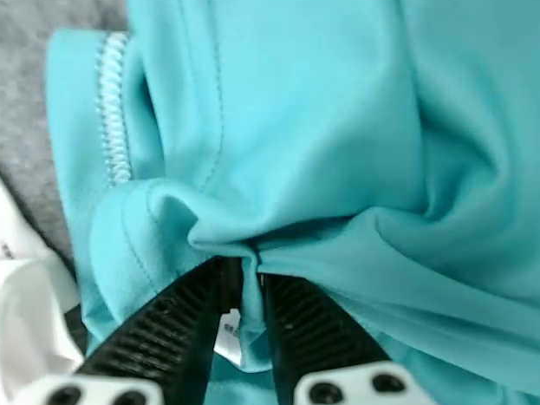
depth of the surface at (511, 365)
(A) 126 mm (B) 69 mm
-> (A) 126 mm
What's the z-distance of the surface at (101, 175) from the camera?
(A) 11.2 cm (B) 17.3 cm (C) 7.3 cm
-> (A) 11.2 cm
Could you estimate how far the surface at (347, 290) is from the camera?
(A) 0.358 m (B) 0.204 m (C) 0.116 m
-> (C) 0.116 m
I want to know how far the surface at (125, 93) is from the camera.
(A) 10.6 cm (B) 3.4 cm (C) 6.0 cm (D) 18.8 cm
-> (A) 10.6 cm
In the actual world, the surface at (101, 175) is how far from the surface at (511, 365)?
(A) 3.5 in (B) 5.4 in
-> (B) 5.4 in
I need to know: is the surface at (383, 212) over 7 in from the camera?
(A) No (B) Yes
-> (A) No
